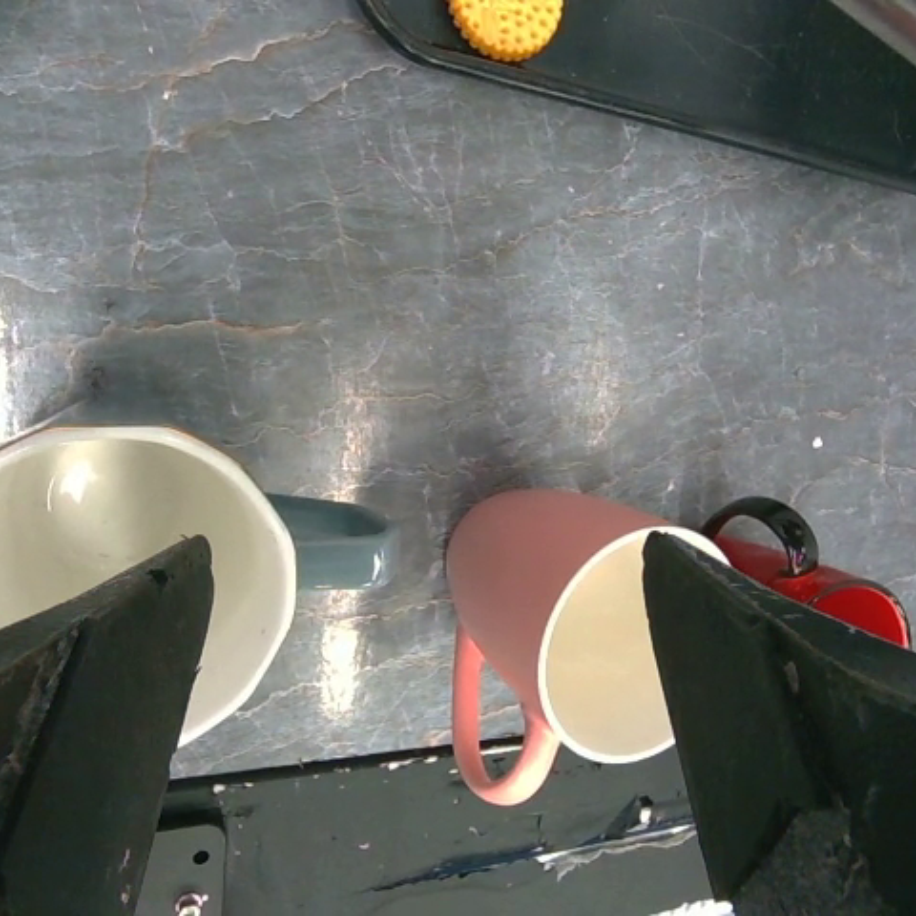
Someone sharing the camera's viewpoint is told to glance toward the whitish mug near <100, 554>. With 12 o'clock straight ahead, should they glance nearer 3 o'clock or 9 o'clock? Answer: 9 o'clock
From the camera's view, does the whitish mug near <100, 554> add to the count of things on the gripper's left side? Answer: yes
